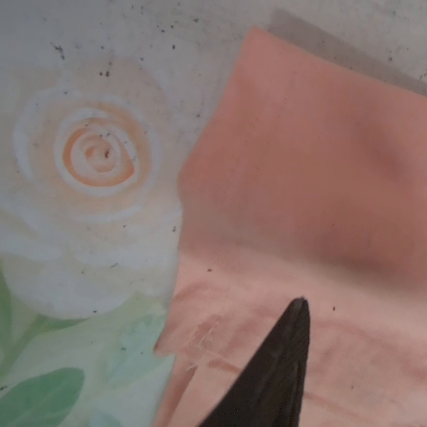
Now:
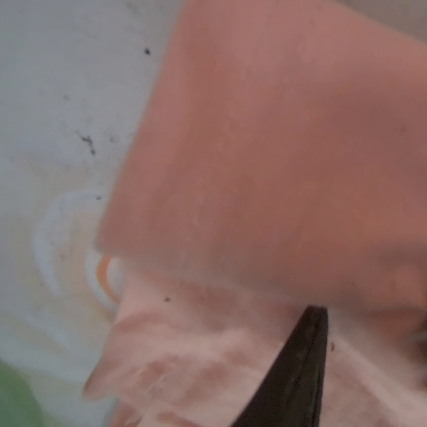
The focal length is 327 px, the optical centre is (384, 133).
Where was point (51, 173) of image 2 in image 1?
[31, 77]
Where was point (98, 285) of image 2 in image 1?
[63, 166]
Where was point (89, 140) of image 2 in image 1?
[60, 48]
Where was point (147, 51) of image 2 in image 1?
out of view
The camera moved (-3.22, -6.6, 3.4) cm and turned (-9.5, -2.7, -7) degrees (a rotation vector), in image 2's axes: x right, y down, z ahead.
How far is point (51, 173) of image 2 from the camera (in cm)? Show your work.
Match in image 1: (31, 77)
Lens distortion: small
Corrected for the turn = (31, 77) rotated by (9.5, 2.7, 7) degrees = (58, -19)
Parallax in y = -19 − 173 = -192 px
Pixels from centre = -19 − 133 = -152 px
Depth = (focal length × move down − pixels from centre × move ahead) / parallax = (327 × (-6.6) − (-152) × 3.4) / (-192) = (-2158.2 − (-516.8)) / (-192) = -1641.4 / (-192) = 8.5 cm
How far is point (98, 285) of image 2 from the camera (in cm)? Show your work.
Match in image 1: (63, 166)
Lens distortion: small, but non-square pixels can throw off triangulation
Estimated depth ≈ 9.6 cm
